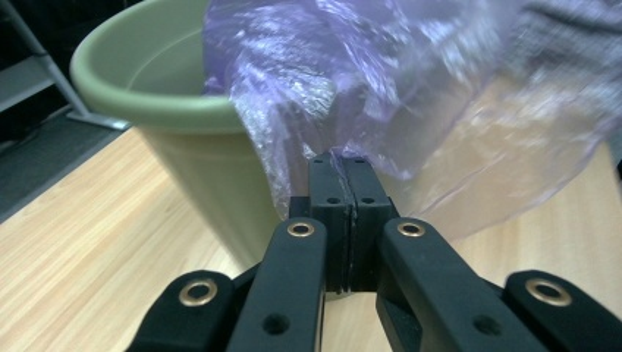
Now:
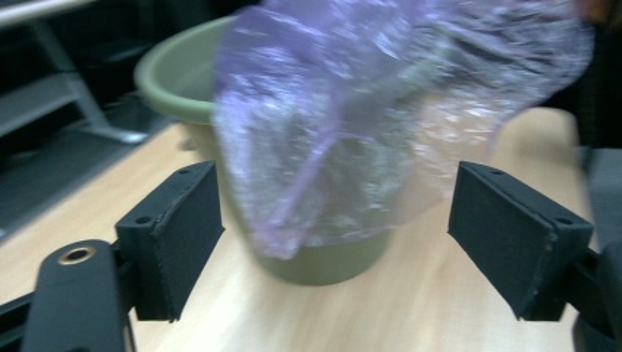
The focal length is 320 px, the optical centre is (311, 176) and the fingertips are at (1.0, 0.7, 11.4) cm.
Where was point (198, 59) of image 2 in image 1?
[157, 39]
